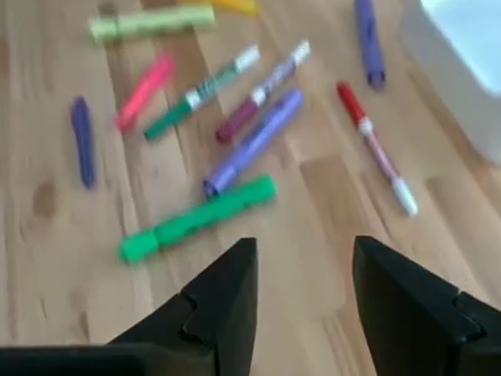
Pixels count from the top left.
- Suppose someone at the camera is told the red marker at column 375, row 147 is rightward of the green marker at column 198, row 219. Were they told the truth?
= yes
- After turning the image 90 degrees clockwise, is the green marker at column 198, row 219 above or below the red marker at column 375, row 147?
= above
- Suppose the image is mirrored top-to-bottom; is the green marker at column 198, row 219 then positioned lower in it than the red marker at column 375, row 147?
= no
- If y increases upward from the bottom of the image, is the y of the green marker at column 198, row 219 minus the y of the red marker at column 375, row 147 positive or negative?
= negative
